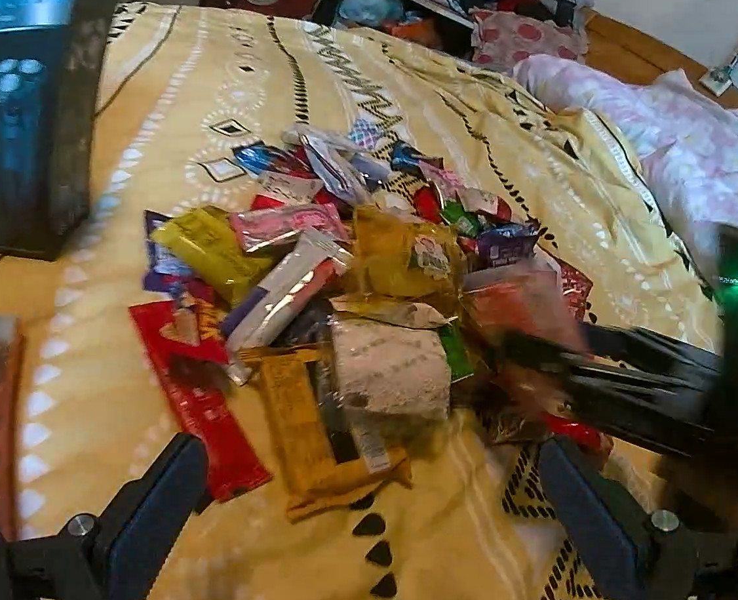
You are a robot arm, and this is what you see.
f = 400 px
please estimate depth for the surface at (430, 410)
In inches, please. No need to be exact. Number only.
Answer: 8
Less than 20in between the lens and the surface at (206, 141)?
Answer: Yes
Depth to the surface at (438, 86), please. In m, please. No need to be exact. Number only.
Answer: 0.88
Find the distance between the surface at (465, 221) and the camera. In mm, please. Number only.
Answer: 407
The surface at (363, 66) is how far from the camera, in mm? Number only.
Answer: 823
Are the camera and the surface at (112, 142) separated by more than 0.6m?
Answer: No
